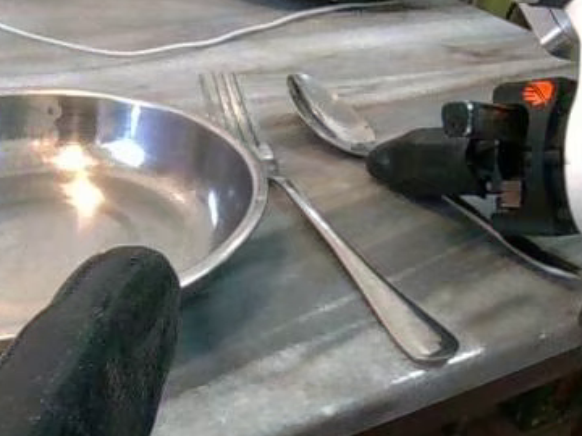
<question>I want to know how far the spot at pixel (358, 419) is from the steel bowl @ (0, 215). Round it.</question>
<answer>0.16m.</answer>
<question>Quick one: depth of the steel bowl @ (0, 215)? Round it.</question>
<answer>0.26m.</answer>
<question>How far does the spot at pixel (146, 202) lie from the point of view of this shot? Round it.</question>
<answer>0.27m.</answer>
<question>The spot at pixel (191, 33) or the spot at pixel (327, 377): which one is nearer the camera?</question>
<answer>The spot at pixel (327, 377).</answer>
